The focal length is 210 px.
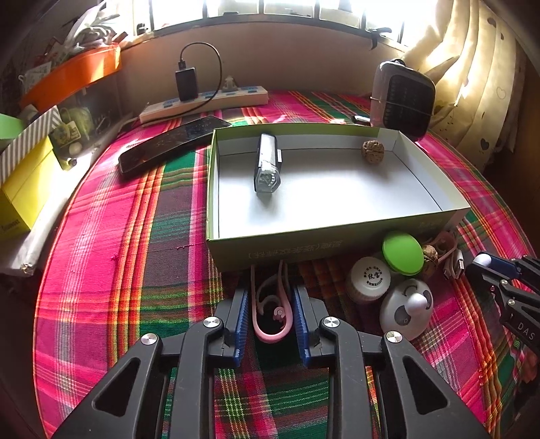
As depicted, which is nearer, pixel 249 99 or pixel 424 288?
pixel 424 288

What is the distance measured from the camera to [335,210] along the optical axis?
0.169 meters

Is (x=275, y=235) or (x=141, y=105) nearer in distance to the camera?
(x=275, y=235)

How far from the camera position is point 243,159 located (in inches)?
8.37

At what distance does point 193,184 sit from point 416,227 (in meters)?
0.201

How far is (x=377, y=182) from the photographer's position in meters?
0.197

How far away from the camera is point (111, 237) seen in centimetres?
14.9

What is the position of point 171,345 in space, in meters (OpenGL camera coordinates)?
(-0.038, -0.045, -0.065)

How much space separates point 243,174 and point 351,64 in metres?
0.505

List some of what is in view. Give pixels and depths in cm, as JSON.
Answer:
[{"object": "walnut", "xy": [373, 152], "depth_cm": 20.0}, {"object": "black charger", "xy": [187, 84], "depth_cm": 29.8}, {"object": "white panda-faced gadget", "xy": [405, 312], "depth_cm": 9.7}, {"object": "green-lidded jar", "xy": [403, 253], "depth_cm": 10.9}, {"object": "dark phone-like slab", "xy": [169, 149], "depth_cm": 21.8}, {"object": "pink looped clip", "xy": [270, 338], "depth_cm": 9.8}]

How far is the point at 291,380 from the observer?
3.65 inches

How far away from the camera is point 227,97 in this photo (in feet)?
1.059

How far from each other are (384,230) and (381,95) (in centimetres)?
25.3

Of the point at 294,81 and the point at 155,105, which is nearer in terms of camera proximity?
the point at 155,105

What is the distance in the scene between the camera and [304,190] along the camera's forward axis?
18.2 centimetres

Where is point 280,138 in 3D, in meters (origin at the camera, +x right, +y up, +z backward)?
(0.011, 0.100, -0.214)

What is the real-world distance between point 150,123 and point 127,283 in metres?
0.327

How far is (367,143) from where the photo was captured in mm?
204
